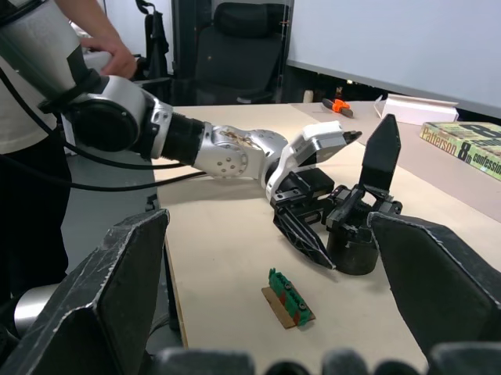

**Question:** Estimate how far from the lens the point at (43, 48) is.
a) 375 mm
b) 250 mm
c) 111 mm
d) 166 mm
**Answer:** b

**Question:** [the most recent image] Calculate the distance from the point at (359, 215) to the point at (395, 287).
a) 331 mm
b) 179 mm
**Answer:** b

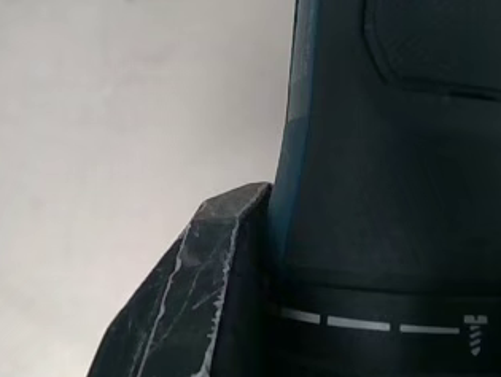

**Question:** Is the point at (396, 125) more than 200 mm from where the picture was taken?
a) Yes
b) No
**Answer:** b

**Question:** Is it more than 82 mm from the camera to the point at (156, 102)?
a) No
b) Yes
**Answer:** b

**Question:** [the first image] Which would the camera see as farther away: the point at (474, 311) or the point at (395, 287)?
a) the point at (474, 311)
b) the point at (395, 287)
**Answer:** b

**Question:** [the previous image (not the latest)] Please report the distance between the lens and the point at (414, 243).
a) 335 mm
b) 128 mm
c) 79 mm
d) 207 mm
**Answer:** c

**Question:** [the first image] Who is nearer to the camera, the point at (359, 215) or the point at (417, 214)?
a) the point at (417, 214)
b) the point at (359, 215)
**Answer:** b

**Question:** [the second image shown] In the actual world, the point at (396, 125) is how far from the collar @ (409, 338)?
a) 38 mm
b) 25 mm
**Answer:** b

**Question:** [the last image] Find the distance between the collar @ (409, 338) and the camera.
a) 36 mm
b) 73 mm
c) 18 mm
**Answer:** b

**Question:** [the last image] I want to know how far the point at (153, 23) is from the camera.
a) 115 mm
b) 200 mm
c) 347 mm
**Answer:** a

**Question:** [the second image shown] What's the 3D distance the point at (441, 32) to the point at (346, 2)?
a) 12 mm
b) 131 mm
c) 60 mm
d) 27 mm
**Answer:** a

